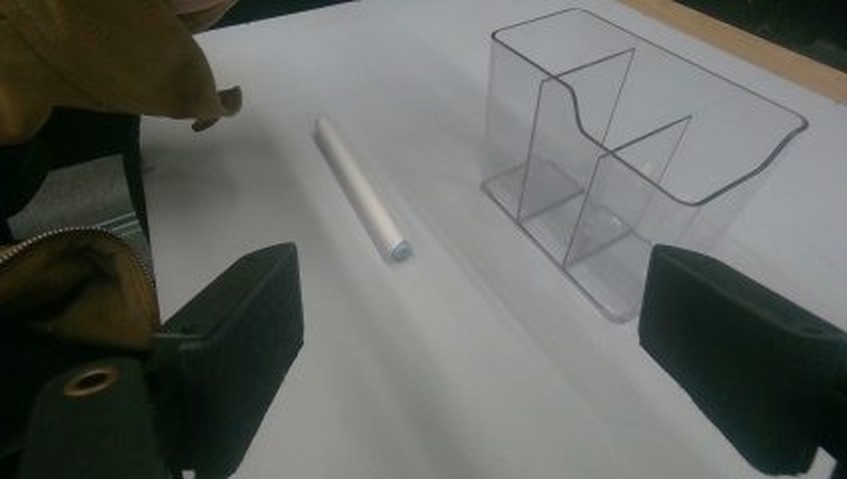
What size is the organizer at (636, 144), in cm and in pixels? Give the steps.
Physical size ≈ 13.4 cm
Edges: (492, 54), (724, 231)
Size in the image = √((724 − 492)² + (231 − 54)²) = 292 px
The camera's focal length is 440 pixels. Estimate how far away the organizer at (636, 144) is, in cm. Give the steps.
Distance from the camera = focal length × physical size / size in the image = 440 × 13.4 / 292 = 20.2 cm
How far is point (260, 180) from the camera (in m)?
0.301
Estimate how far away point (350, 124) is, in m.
0.343
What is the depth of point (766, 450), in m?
0.065
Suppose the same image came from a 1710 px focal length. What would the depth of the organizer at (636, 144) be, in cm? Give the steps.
Distance from the camera = focal length × physical size / size in the image = 1710 × 13.4 / 292 = 78.5 cm
